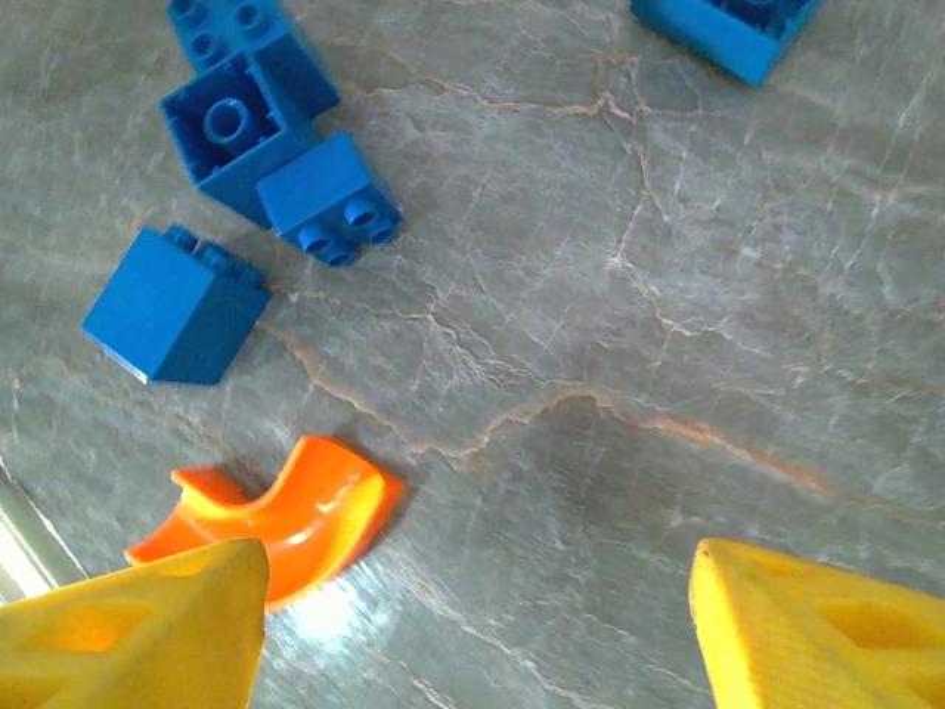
### If a pan meant to centre the blue plastic brick near (x=179, y=306) went the right way but far too far, which edge of the view would the blue plastic brick near (x=179, y=306) drift toward, left or right?
right

### Swinging the camera left or right: which one points it more away from the blue cube near (x=238, y=129)?
right

### Plotting raw top-origin pixel (x, y) centers on a standard y-up chart, which point sits nearer the chart's top, the blue cube near (x=238, y=129) or the blue plastic brick near (x=179, y=306)?
the blue plastic brick

